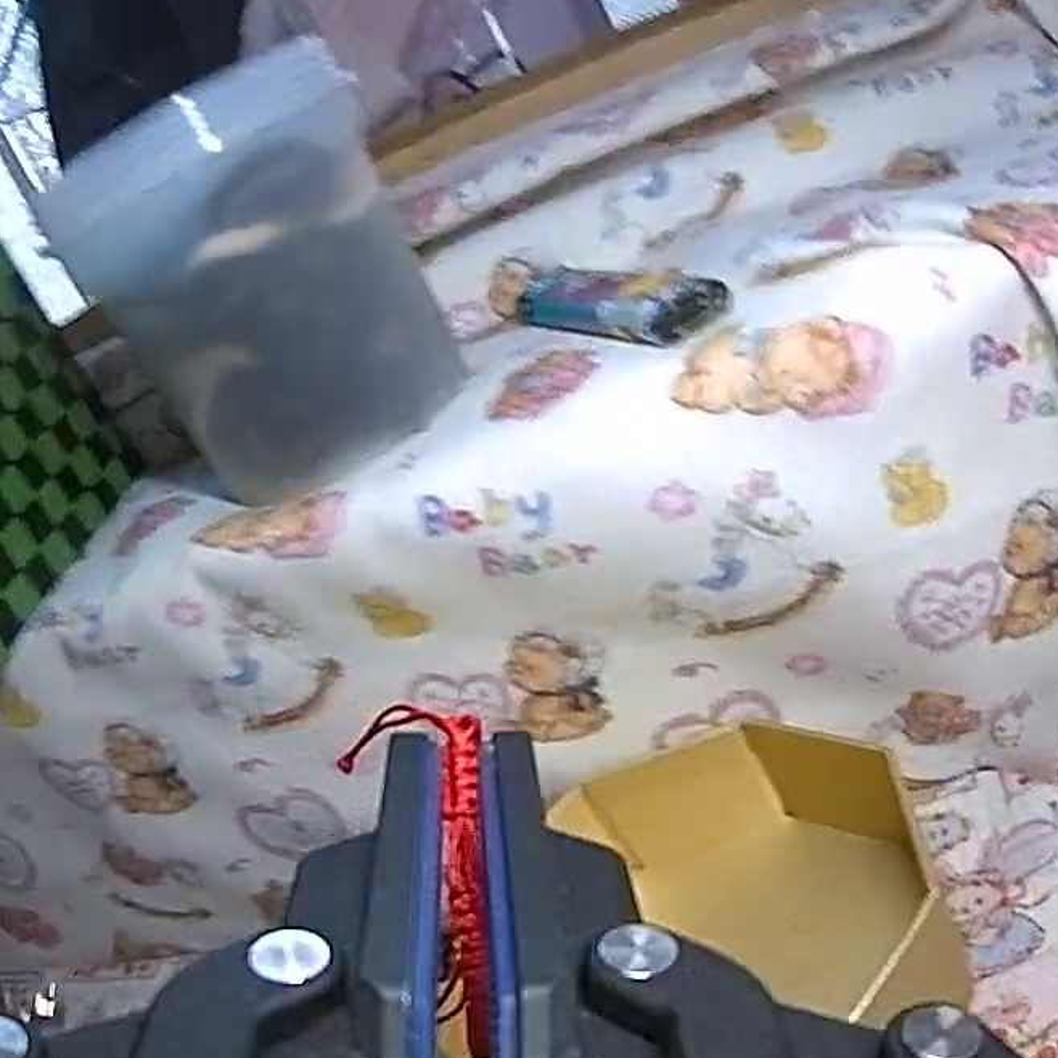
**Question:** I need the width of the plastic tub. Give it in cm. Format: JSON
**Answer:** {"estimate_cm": 7.6}

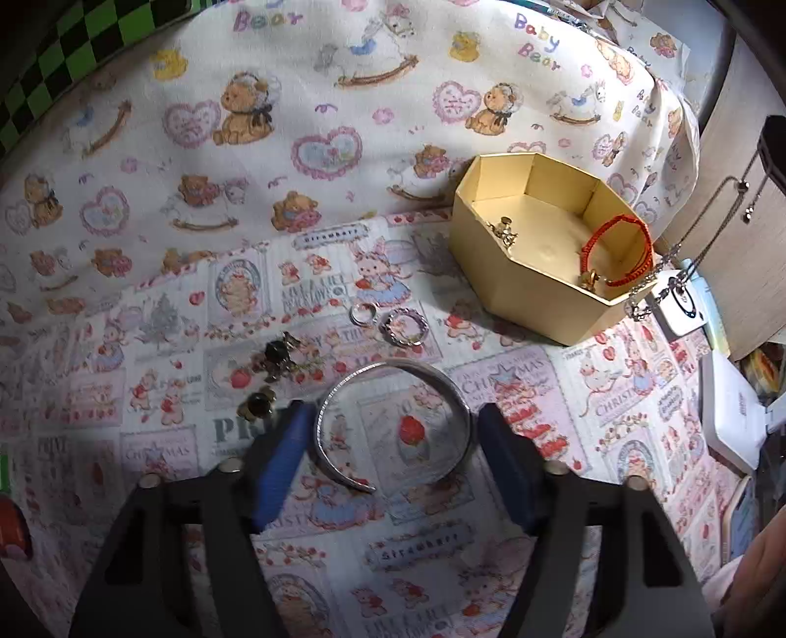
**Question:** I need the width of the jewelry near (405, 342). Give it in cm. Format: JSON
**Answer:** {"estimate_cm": 2.1}

